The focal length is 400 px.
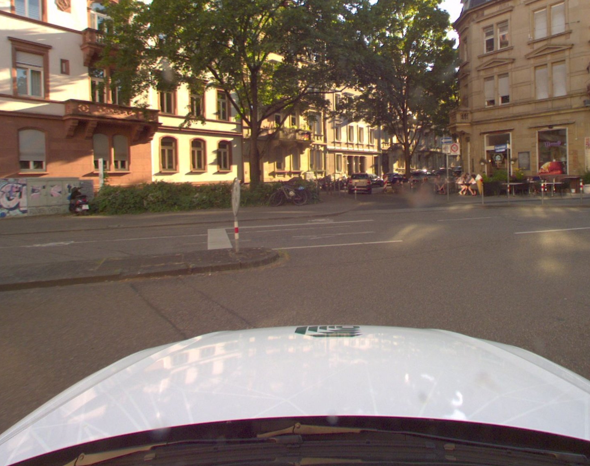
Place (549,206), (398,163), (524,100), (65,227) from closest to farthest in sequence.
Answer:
(65,227) < (549,206) < (524,100) < (398,163)

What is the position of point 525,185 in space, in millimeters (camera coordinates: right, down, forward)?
(12210, -2458, 19926)

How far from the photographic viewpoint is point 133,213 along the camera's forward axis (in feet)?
57.5

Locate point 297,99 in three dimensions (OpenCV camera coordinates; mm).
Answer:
(162, -8012, 23250)

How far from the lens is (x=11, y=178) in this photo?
55.1 feet

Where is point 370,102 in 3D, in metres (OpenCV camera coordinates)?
(6.02, -10.27, 30.06)

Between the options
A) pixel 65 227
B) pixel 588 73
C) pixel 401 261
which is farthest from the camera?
pixel 588 73

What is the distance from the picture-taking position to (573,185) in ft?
69.9

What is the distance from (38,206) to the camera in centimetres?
1766

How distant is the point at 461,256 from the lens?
7.13 meters

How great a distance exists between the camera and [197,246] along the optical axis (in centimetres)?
903

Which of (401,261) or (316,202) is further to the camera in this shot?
(316,202)

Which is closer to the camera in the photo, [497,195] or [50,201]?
[50,201]

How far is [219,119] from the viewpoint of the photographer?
99.2 ft

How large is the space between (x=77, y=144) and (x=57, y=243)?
14.6 metres

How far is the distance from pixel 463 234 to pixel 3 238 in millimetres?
12843

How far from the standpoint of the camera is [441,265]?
21.3 ft

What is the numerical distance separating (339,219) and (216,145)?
59.9ft

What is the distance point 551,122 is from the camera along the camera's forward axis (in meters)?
21.8

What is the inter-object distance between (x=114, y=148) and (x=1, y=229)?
1141 cm

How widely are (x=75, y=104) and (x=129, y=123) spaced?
2.96 m

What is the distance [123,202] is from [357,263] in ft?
44.6

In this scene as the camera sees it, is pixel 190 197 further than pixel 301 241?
Yes
